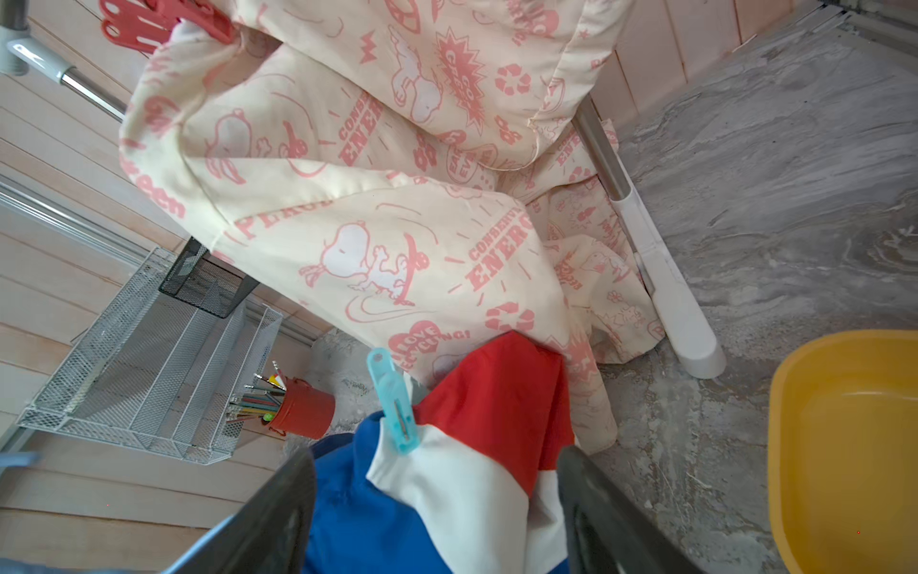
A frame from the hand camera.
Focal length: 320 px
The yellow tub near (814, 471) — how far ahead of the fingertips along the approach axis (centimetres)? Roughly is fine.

9 cm

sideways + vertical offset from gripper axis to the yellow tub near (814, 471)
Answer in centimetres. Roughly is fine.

Right: 27 cm, down: 13 cm

